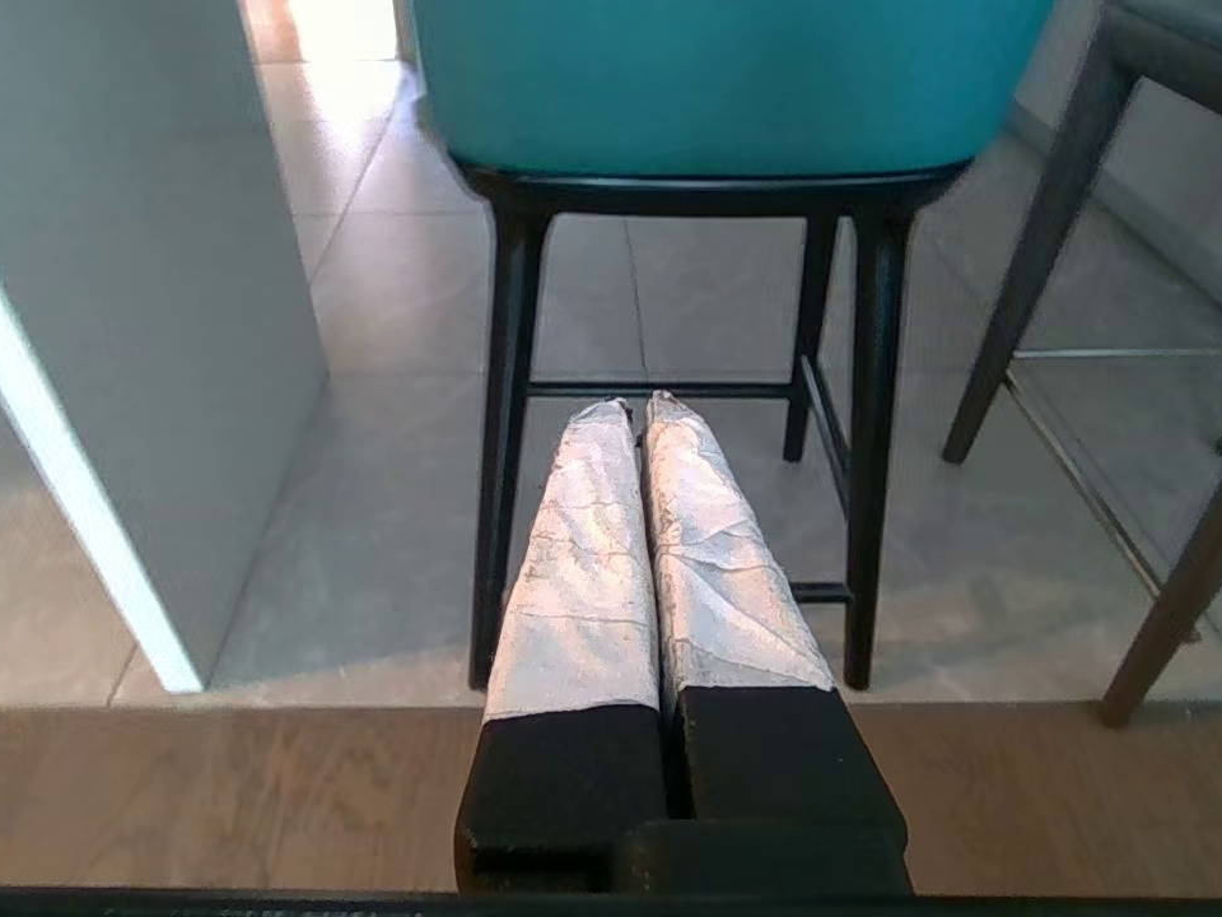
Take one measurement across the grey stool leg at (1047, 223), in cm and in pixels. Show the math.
Physical size: about 51.9 cm
Edge pixels: (951, 463), (1113, 63)
Size in pixels = sqrt((1113 - 951)^2 + (463 - 63)^2) = 432 px
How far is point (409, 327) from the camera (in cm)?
148.3
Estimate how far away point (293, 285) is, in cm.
120.7
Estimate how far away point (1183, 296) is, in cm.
151.7
